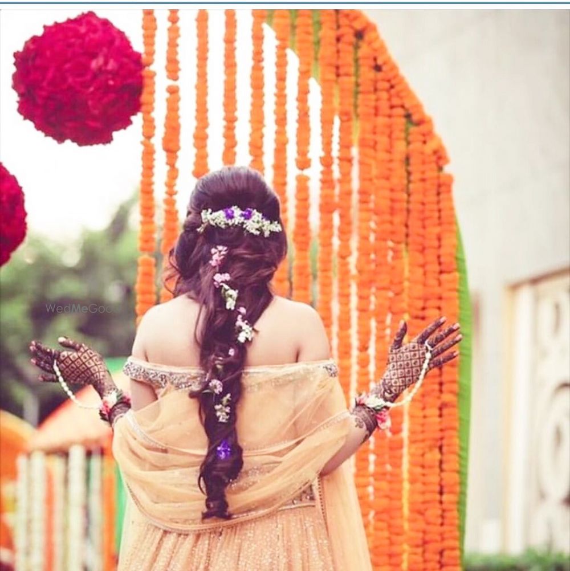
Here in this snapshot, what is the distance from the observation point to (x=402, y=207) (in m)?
5.44

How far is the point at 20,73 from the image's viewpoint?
5252 mm

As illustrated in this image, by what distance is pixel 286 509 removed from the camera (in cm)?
358

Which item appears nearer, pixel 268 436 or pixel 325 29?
pixel 268 436

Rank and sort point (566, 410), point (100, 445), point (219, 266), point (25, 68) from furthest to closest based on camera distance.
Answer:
1. point (100, 445)
2. point (566, 410)
3. point (25, 68)
4. point (219, 266)

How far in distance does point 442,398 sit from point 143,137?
3.52 ft

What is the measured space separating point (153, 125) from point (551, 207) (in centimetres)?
322

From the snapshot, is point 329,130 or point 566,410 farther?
point 566,410

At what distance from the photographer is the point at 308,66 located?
5363 millimetres

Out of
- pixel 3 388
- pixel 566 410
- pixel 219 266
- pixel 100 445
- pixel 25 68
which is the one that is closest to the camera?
pixel 219 266

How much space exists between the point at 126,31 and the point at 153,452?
80.8 inches

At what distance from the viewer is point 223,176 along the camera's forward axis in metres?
3.55

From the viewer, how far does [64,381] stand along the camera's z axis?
3.78 meters

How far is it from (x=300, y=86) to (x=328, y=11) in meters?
0.24

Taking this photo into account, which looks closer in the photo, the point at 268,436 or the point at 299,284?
the point at 268,436

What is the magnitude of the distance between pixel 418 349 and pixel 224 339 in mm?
420

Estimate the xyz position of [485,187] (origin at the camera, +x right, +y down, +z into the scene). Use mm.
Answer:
(915, -449, 9103)

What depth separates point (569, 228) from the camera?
7.92 meters

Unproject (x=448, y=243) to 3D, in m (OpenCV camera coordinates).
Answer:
(0.45, -0.11, 5.46)

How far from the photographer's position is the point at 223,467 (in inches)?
137

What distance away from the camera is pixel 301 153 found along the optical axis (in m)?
5.31

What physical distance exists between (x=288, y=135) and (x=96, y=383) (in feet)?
5.66

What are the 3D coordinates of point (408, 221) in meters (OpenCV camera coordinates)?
(0.34, -0.18, 5.47)
